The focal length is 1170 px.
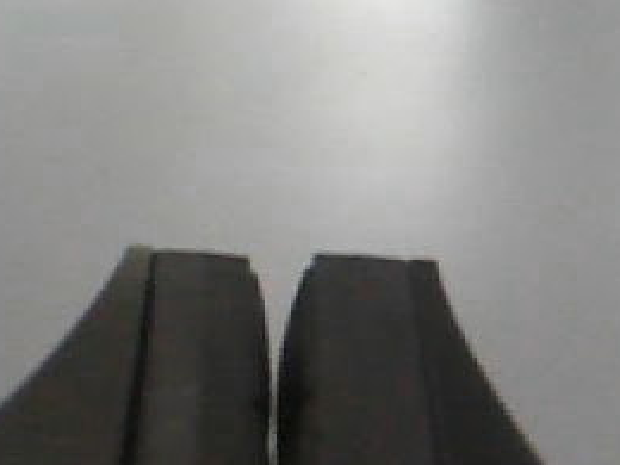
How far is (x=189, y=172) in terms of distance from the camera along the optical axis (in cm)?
183.8

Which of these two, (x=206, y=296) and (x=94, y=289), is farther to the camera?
(x=94, y=289)

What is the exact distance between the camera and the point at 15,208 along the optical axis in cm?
177.1

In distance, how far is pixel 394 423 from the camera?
0.337ft

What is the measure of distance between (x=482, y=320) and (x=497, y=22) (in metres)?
0.891

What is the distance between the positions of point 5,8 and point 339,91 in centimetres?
82.1

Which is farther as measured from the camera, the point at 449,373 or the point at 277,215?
the point at 277,215

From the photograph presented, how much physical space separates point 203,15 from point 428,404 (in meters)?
2.284

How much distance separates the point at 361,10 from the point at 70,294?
3.257ft

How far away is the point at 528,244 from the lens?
164.6cm

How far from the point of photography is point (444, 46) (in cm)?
216.7

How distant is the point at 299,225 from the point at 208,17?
2.513 ft

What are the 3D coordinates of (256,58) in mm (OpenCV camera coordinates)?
(-97, -323, 2163)

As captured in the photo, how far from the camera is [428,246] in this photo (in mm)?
1652

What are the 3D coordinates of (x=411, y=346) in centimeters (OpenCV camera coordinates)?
(0.9, 1.0, 11.2)

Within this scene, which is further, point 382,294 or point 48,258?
point 48,258

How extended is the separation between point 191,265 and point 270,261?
151.9cm

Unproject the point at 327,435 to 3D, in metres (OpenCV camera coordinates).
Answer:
(0.001, 0.017, 0.101)

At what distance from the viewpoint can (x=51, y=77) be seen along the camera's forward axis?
2134 mm

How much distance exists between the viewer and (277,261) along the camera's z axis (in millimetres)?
1634

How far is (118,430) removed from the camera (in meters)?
0.097
